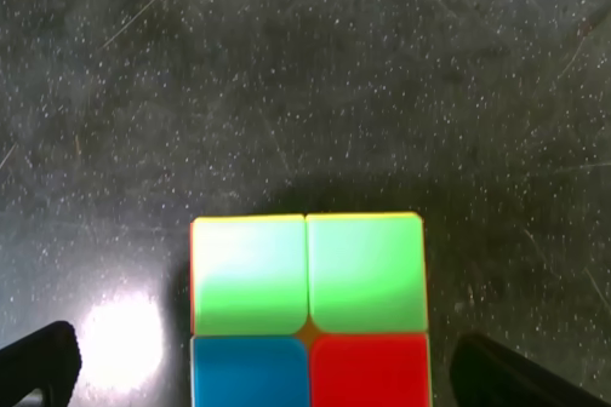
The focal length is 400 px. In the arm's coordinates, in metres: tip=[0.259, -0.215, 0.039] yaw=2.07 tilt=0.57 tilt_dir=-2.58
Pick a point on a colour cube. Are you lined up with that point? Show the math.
Colour cube: at (307, 317)
Going straight down, the gripper lands at: (267, 333)
Offset right in the image ~ 0.009 m
Offset up in the image ~ 0.008 m
Image right, in the arm's axes = (cos(yaw), sin(yaw)) = (cos(2.07), sin(2.07)) = (-0.479, 0.878)
Image up, in the arm's axes = (-sin(yaw), cos(yaw)) = (-0.878, -0.479)
Move = offset right * image right + offset up * image up = 0.009 * (-0.479, 0.878) + 0.008 * (-0.878, -0.479) = (-0.011, 0.004) m
New position = tip + move = (0.259, -0.215) + (-0.011, 0.004) = (0.248, -0.211) m
Length of the move = sqrt((-0.011)**2 + 0.004**2) = 0.012 m
Lined up (within 0.02 m)? 0.012 < 0.02, so yes
